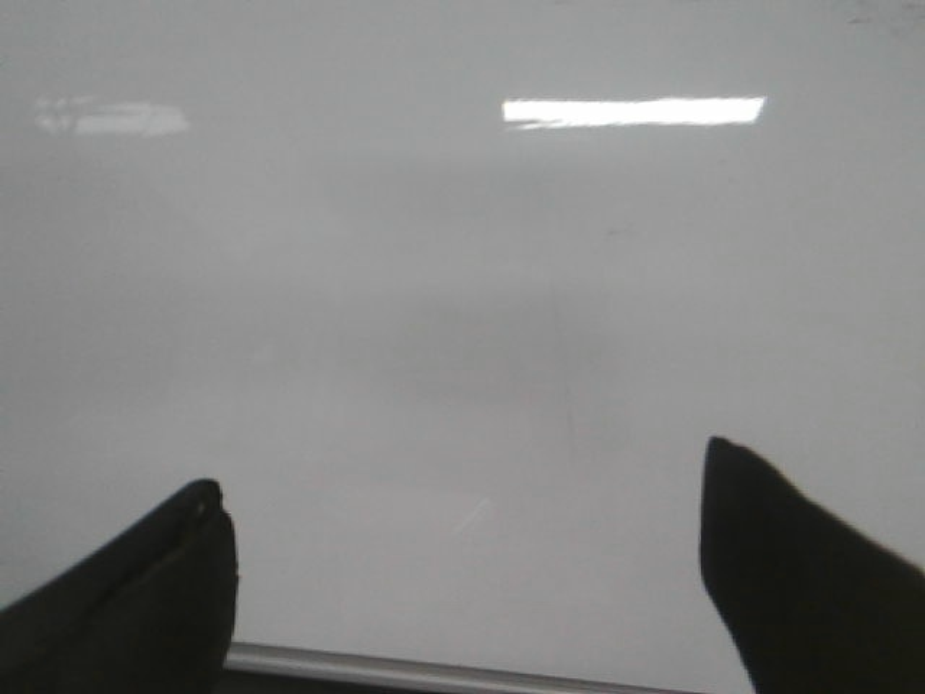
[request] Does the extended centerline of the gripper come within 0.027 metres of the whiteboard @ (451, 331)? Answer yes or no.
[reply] No.
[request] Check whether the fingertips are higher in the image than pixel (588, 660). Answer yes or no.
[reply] Yes.
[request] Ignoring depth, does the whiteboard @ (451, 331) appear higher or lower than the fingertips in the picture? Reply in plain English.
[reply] The whiteboard @ (451, 331) is higher in the picture.
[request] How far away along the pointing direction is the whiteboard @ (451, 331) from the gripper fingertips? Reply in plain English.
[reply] Only counting the approach direction, the whiteboard @ (451, 331) is forward of the fingertip plane by 225 millimetres.
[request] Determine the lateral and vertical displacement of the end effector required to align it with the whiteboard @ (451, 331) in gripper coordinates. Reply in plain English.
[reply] Aligning the claw with the whiteboard @ (451, 331) in the gripper frame takes 8 millimetres to the left and 51 millimetres down.
